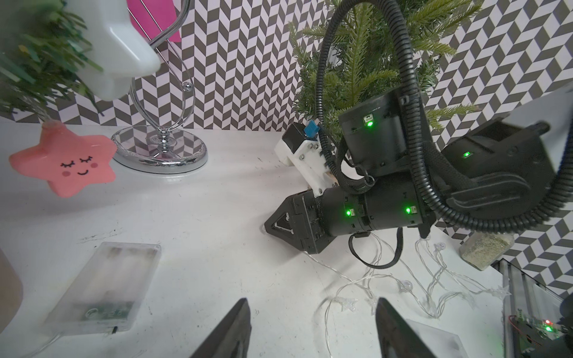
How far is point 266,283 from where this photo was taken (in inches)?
9.89

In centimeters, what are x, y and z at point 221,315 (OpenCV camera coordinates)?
(-7.4, 13.0, 20.8)

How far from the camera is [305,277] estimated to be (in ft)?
0.907

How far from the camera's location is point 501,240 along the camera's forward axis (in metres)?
0.389

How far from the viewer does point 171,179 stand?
0.345 metres

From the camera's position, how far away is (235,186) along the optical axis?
38.7 centimetres

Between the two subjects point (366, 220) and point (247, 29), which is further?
point (247, 29)

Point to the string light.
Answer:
[349, 303]

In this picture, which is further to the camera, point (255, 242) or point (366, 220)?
point (255, 242)

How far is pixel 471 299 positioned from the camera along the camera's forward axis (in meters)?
0.350

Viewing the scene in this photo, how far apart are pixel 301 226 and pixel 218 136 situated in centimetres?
39.1

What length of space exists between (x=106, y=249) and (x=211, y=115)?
417 mm

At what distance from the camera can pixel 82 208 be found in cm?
25.1

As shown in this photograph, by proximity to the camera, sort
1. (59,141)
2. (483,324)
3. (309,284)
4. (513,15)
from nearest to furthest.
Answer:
(59,141), (309,284), (483,324), (513,15)

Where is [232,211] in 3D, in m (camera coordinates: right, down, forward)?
(-0.098, 0.046, 0.332)

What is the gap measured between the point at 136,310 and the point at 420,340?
235 millimetres

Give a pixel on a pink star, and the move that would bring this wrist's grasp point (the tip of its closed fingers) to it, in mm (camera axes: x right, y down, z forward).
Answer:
[65,166], offset (-177, -62, 61)

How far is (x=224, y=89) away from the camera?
0.541 meters

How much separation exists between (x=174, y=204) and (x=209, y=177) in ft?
0.301
